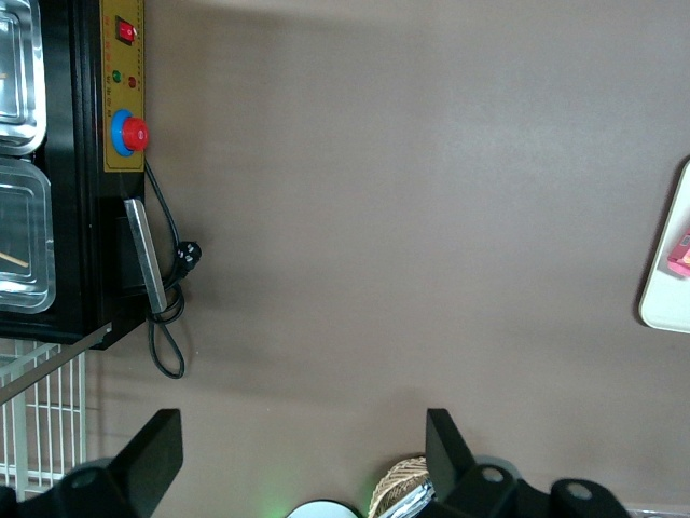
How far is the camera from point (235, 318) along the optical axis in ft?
2.08

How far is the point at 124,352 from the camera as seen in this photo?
660 mm

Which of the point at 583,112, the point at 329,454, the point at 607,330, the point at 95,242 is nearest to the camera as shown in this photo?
the point at 95,242

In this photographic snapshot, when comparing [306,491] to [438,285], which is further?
[306,491]

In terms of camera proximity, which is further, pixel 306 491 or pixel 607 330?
pixel 306 491

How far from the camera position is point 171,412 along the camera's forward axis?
12.9cm

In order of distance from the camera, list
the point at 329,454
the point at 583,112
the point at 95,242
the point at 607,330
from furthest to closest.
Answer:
the point at 329,454
the point at 607,330
the point at 583,112
the point at 95,242

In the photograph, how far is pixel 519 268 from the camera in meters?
0.60

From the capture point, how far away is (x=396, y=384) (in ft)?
2.13

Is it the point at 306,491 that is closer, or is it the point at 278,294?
the point at 278,294

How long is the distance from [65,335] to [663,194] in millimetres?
786

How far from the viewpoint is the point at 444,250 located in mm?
595

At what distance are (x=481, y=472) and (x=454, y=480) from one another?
0.01m

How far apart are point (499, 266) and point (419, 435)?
0.32 metres

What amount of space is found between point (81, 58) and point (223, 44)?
177 mm

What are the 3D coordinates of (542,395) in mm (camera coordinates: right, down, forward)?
(301, 202, 643)

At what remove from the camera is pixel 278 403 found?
665mm

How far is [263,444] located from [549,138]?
2.062 ft

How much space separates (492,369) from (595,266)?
0.694 feet

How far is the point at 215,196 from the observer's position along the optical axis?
591mm

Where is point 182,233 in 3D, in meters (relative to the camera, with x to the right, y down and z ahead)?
(-0.241, -0.045, 0.608)

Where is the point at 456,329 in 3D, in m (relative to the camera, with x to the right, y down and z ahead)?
(0.162, 0.097, 0.624)

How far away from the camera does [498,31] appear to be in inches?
20.79
